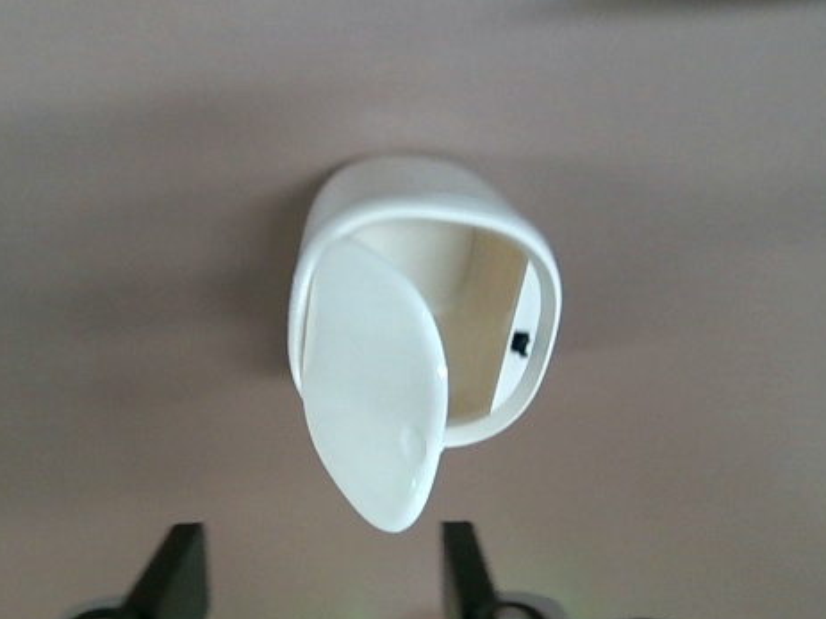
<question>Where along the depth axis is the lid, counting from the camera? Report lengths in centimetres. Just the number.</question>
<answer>31.5</answer>
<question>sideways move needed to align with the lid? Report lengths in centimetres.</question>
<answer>right by 1.0</answer>
